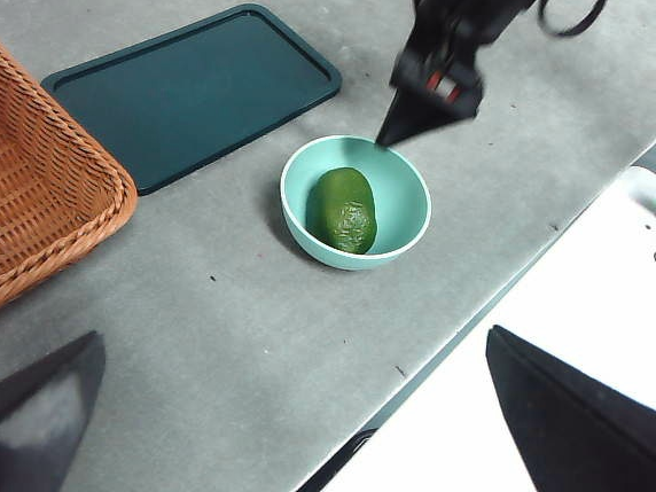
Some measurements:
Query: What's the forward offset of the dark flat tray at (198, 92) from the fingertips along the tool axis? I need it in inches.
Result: 16.8 in
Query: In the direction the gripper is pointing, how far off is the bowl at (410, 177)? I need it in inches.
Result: 12.5 in
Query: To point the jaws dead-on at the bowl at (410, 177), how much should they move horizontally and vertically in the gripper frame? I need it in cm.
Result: right 9.4 cm, down 5.1 cm
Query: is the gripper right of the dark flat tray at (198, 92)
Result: yes
